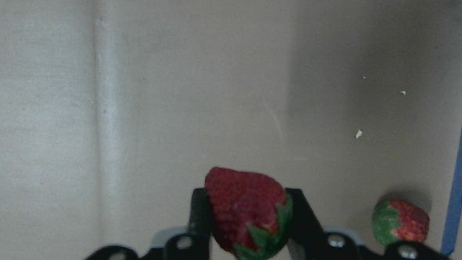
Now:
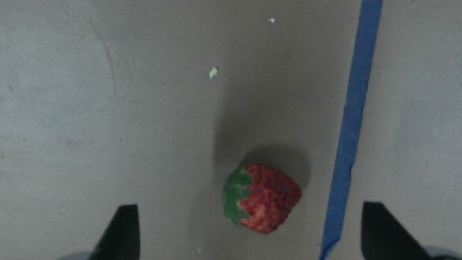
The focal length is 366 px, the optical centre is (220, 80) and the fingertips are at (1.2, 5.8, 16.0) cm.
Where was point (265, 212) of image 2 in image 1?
[414, 237]
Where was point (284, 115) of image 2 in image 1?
[412, 161]
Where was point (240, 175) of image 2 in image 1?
[388, 210]
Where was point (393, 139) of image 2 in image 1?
out of view
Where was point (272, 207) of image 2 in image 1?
[419, 233]
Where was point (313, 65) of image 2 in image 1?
[434, 123]
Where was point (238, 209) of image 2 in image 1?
[393, 236]
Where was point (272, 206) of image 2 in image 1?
[419, 233]
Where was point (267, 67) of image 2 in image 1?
[399, 127]
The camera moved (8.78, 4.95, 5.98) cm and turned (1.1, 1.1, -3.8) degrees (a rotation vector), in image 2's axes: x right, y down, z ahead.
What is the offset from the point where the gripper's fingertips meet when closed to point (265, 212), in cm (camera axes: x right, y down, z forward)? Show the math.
Same point in image 1: (414, 237)
Lens distortion: small
With the camera's turn undone = (414, 237) rotated by (-1.1, -1.1, 3.8) degrees = (396, 256)
Disparity in x = 396 - 265 = 131 px
Pixels from centre = 396 - 220 = 176 px
Depth = (focal length * move right - pixels from centre * move ahead) / disparity = (366 * 8.78 - 176 * 5.98) / 131 = (3213.48 - 1052.48) / 131 = 2161 / 131 = 16.5 cm
Right of the camera = (x - centre x) * depth / focal length = (265 - 220) * 16.5 / 366 = 2.0 cm
Down from the camera = (y - centre y) * depth / focal length = (212 - 80) * 16.5 / 366 = 6.0 cm
Offset = (right, down, depth) - fingertips = (2.0, 6.0, 16.5) - (1.2, 5.8, 16.0) = (0.8, 0.2, 0.5) cm
Between the fingers? yes
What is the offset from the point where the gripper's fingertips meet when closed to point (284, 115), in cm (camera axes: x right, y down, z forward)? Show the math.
Same point in image 1: (412, 161)
Lens distortion: small
With the camera's turn undone = (412, 161) rotated by (-1.1, -1.1, 3.8) degrees = (398, 180)
Disparity in x = 398 - 284 = 114 px
Pixels from centre = 398 - 220 = 178 px
Depth = (focal length * move right - pixels from centre * move ahead) / disparity = (366 * 8.78 - 178 * 5.98) / 114 = (3213.48 - 1064.44) / 114 = 2149.04 / 114 = 18.9 cm
Right of the camera = (x - centre x) * depth / focal length = (284 - 220) * 18.9 / 366 = 3.3 cm
Down from the camera = (y - centre y) * depth / focal length = (115 - 80) * 18.9 / 366 = 1.8 cm
Offset = (right, down, depth) - fingertips = (3.3, 1.8, 18.9) - (1.2, 5.8, 16.0) = (2.1, -4.0, 2.9) cm
Between the fingers? no
